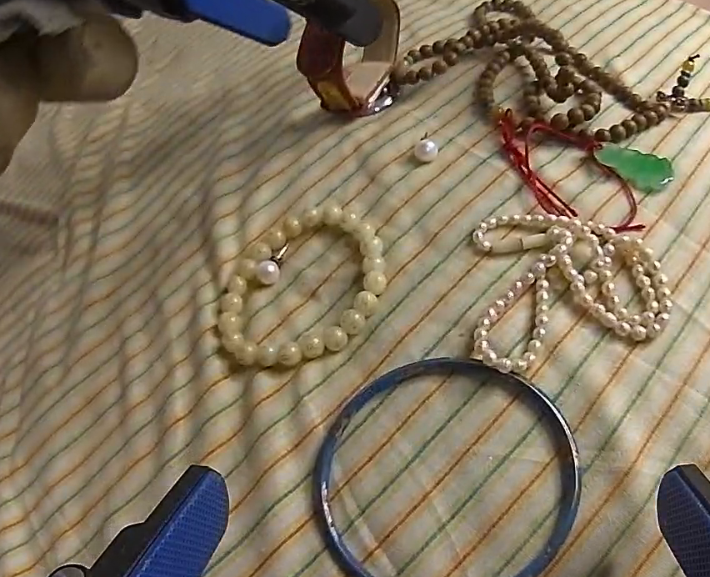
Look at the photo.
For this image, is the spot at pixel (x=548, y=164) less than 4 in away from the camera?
no
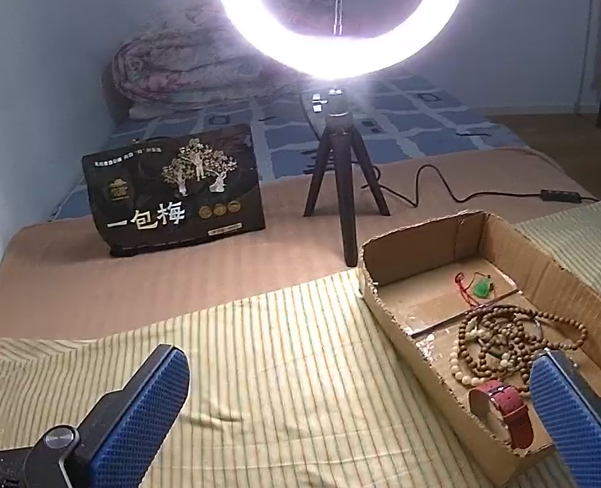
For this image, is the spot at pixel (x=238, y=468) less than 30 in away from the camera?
yes
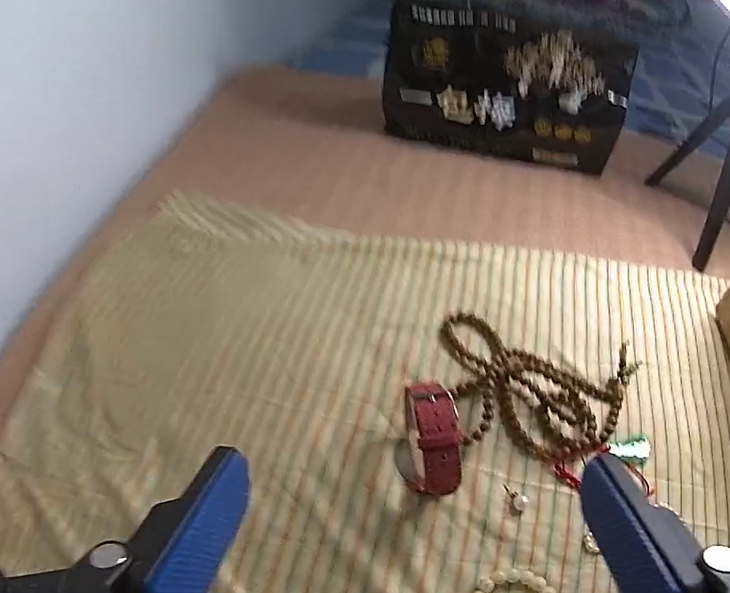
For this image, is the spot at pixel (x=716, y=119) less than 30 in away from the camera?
yes
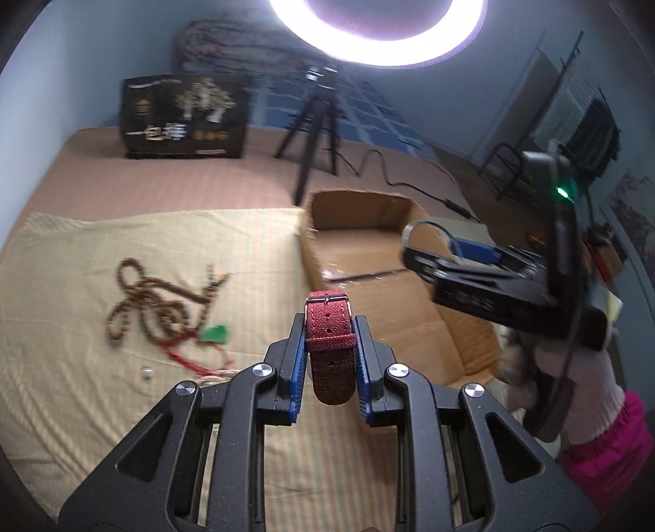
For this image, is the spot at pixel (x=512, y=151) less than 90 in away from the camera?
yes
